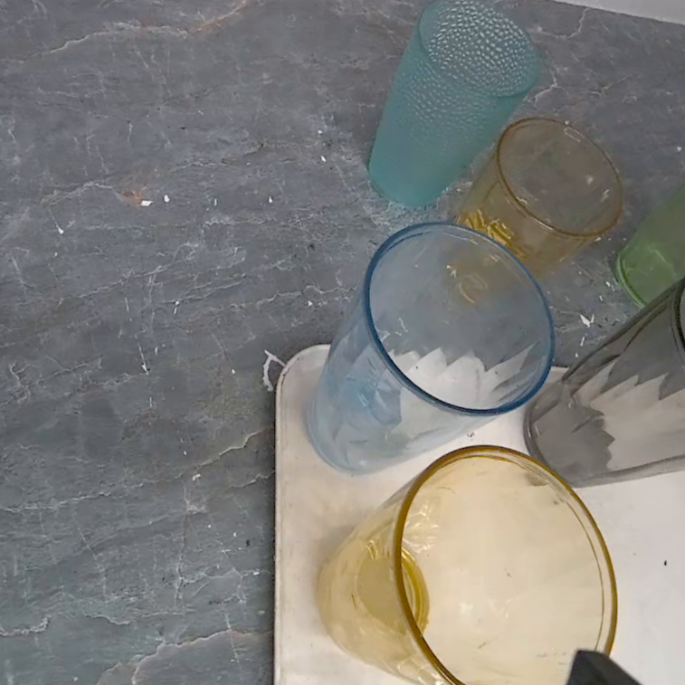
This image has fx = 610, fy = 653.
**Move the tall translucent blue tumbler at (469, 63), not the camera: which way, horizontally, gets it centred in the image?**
left

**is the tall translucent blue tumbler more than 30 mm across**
yep

